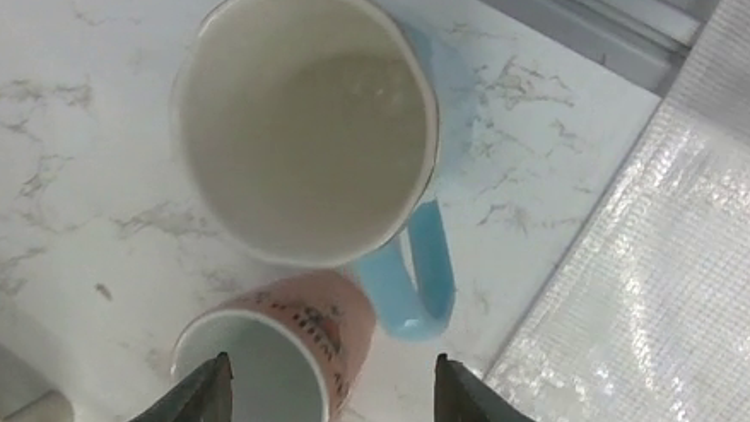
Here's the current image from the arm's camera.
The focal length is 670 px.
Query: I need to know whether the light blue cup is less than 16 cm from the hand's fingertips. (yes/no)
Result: Yes
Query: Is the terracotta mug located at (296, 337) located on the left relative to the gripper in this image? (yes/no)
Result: Yes
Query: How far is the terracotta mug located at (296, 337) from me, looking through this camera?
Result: 24 cm
